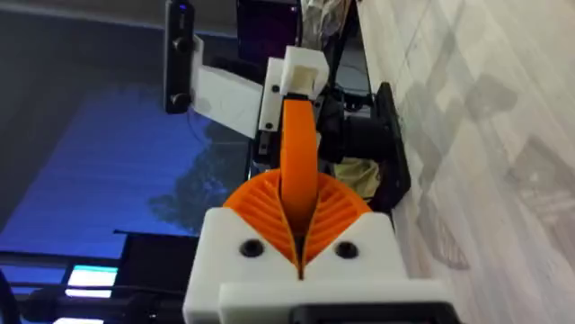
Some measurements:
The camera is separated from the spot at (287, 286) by 4 inches.
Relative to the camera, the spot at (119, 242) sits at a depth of 87 inches.
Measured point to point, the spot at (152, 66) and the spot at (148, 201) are 59 inches apart.
